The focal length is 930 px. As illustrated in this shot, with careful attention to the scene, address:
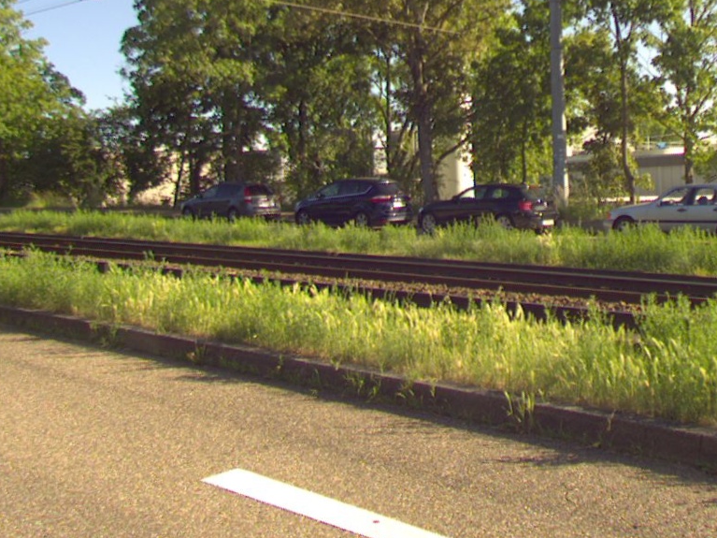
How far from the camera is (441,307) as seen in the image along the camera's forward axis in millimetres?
10824

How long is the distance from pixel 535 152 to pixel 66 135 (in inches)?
1186

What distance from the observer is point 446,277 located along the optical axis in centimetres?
1299

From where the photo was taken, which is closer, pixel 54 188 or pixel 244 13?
pixel 244 13

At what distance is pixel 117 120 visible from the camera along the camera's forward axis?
5773cm

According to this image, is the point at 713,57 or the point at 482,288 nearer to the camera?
the point at 482,288

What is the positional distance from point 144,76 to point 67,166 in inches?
706

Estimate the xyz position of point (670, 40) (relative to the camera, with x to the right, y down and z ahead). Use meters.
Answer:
(11.29, -7.95, 32.21)

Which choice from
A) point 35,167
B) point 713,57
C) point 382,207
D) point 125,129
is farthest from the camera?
point 35,167

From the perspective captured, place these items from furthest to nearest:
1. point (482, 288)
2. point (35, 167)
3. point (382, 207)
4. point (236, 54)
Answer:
point (35, 167) → point (236, 54) → point (382, 207) → point (482, 288)

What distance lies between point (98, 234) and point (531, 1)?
19452mm

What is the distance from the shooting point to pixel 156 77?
43072 millimetres

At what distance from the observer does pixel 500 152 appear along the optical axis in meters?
40.8

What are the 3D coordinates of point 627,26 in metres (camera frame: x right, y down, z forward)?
(8.19, -7.13, 27.17)

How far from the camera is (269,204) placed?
33.7 m

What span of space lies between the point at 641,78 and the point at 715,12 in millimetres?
4326

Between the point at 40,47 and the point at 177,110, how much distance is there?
15532 mm

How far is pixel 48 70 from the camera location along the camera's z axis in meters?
63.7

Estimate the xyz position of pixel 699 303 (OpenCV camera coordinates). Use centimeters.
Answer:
(382, 39, 1026)

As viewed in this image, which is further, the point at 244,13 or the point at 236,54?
the point at 236,54

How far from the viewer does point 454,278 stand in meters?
14.6

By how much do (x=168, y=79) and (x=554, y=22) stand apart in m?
19.1

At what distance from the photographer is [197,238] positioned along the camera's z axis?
2184 cm
